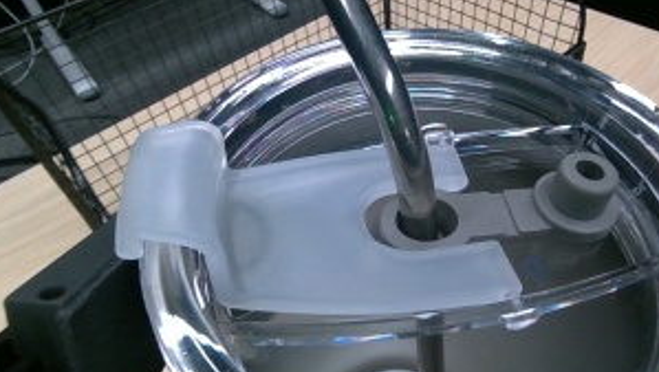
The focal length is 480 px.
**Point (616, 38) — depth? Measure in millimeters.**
489 mm or so.

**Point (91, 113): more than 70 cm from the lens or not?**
Yes.

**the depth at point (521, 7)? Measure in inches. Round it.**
About 22 in.

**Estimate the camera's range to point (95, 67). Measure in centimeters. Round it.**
The camera is 180 cm from point (95, 67).

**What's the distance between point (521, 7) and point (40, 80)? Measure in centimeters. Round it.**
I'd say 177 cm.

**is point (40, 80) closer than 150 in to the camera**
Yes.

